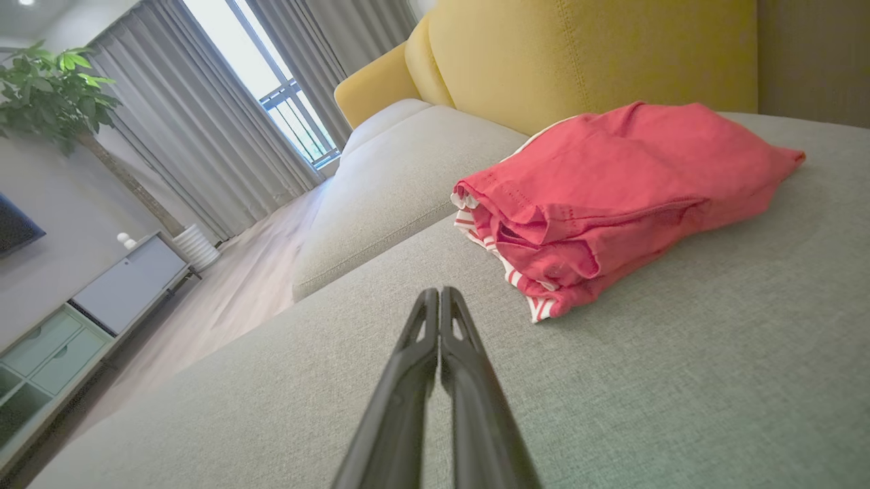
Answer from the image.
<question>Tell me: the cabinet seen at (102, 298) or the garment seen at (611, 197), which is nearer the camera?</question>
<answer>The garment.</answer>
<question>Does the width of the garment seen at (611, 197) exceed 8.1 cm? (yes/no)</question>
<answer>Yes.</answer>
